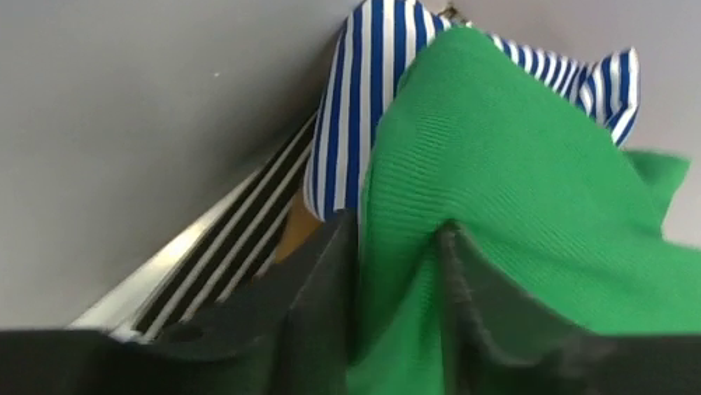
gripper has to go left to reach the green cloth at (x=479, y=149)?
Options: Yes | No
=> No
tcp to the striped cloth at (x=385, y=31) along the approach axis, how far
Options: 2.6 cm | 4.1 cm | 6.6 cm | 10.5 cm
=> 10.5 cm
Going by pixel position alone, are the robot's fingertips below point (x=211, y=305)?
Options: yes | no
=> no
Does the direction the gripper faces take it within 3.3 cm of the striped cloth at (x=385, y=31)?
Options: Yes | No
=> Yes
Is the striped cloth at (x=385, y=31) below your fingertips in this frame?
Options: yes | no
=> no
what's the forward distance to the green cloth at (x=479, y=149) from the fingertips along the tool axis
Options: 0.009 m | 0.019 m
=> 0.019 m
